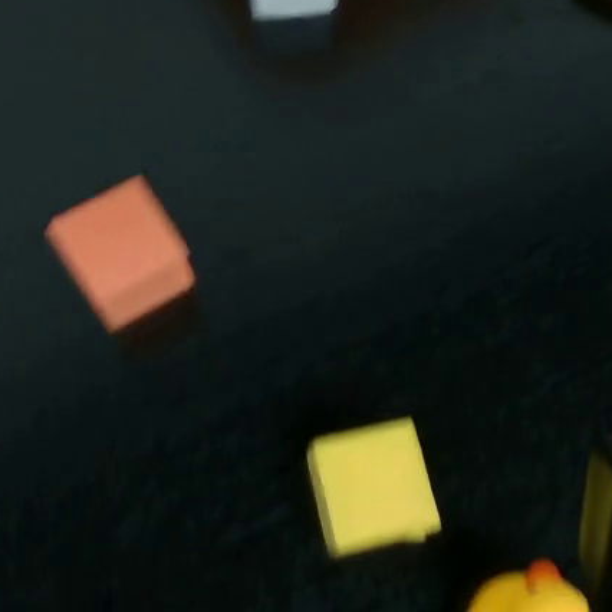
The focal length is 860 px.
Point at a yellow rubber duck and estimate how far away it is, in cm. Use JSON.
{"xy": [536, 589], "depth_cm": 29.2}
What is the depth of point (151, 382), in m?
0.342
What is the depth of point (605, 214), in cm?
38.1
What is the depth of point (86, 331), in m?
0.348
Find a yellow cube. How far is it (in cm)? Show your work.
Pixel: (374, 496)
Opposite edges: (359, 428), (385, 544)
Size in the image = sqrt((385 - 359)^2 + (544 - 428)^2) = 119 px
True size ≈ 3.9 cm
Depth = focal length * true size / size in the image = 860 * 3.9 / 119 = 28.2 cm
